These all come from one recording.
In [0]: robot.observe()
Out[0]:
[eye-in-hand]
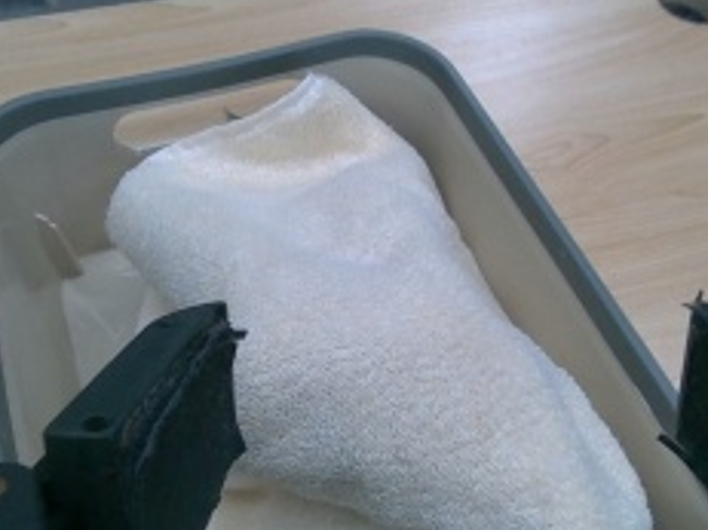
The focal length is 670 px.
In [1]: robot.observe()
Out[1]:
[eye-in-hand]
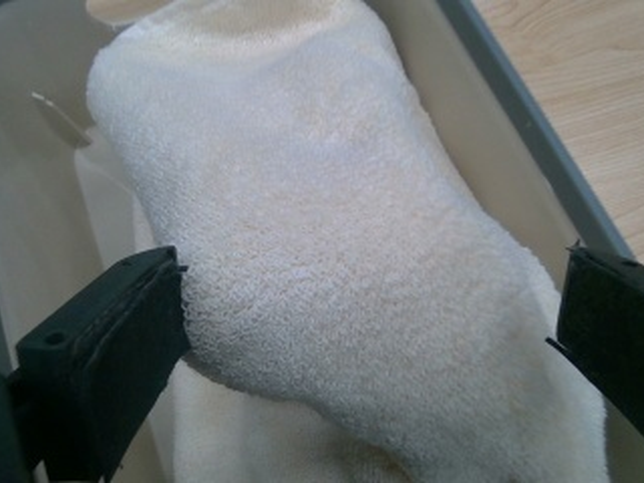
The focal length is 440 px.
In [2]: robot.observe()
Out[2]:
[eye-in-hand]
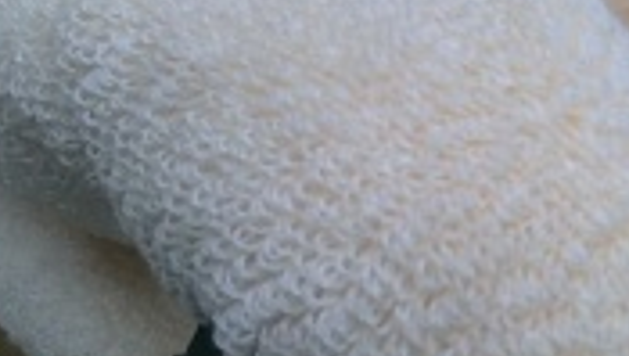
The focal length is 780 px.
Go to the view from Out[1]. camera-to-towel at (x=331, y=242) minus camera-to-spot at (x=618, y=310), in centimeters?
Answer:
That's about 2.6 centimetres.
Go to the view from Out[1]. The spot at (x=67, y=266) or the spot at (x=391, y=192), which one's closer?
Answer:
Should be the spot at (x=391, y=192).
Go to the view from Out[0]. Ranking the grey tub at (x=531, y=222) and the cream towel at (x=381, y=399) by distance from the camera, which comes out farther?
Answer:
The grey tub is more distant.
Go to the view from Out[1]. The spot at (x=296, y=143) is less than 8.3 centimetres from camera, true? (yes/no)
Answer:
No.
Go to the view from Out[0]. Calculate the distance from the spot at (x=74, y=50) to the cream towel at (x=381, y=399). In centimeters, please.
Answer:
They're about 33.9 centimetres apart.
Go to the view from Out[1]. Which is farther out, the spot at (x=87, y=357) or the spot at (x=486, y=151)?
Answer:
Looks like the spot at (x=486, y=151).
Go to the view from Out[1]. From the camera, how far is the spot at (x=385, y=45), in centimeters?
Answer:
I'd say 17.3 centimetres.
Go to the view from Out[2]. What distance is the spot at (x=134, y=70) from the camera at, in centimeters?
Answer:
It's about 7.7 centimetres away.
